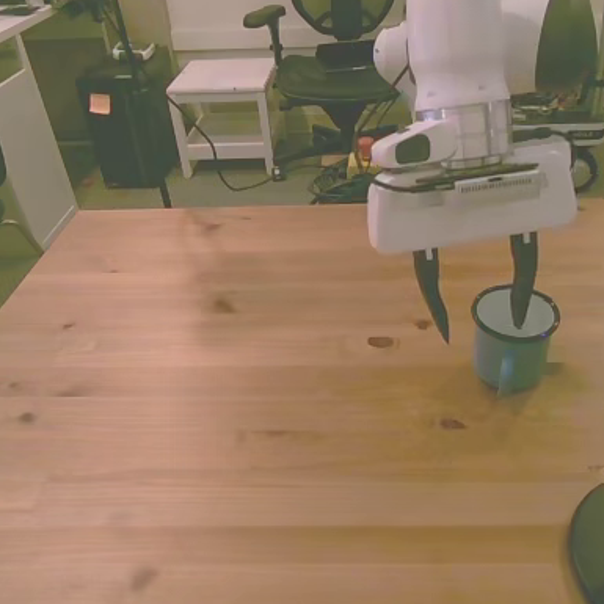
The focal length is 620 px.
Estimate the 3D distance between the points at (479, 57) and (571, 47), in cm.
10.8
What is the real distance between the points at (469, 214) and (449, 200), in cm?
2.4
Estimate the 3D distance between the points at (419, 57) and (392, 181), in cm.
11.0
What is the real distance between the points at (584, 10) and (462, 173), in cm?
19.3
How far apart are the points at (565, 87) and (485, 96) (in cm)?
11.9
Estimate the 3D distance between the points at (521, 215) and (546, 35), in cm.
16.9
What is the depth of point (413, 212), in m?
0.568
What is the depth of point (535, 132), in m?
0.585
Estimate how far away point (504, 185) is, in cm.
57.9
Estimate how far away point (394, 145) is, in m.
0.544
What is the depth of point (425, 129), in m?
0.541
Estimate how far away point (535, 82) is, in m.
0.602
